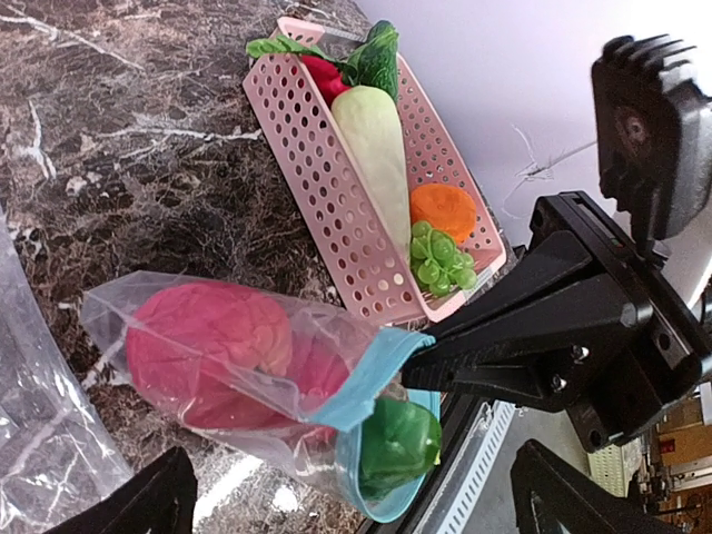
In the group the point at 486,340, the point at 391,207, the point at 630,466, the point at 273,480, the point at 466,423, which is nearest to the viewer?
the point at 486,340

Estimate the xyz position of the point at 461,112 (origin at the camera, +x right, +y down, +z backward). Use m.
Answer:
(0.228, -0.308, -0.693)

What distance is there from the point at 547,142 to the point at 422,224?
1.559 feet

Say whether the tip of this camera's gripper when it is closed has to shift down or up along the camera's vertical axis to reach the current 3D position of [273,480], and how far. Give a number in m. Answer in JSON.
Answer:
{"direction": "down", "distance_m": 0.092}

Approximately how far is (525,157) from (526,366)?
2.097ft

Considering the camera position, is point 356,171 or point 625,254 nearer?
point 625,254

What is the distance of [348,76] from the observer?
290 millimetres

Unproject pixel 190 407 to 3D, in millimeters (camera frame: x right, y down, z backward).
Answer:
(-54, 49, -120)

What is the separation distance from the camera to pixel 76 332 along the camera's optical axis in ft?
0.600

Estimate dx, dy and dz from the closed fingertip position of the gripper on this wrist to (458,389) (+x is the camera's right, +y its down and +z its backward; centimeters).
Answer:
(3.9, -0.9, -4.1)

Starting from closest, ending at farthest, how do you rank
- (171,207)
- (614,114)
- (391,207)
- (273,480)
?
1. (614,114)
2. (273,480)
3. (171,207)
4. (391,207)

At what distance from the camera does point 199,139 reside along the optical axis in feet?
0.948

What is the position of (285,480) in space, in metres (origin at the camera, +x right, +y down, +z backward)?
(-0.043, 0.149, -0.238)

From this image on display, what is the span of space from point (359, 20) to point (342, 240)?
0.522 meters

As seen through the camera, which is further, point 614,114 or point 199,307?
point 199,307

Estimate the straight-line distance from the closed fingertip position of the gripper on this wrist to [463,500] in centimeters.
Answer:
34.7

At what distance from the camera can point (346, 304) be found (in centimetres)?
32.9

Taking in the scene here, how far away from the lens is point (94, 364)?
0.605 ft

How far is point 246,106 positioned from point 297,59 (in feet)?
0.273

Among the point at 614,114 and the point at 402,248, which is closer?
the point at 614,114

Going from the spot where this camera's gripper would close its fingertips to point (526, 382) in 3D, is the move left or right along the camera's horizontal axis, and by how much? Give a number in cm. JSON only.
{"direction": "right", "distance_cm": 7.1}

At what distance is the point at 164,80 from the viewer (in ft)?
0.919

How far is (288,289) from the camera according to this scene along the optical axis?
301 mm

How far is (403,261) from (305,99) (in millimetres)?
153

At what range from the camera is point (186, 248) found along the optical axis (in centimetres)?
25.2

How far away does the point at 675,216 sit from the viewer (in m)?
0.076

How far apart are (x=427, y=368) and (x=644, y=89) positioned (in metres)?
0.106
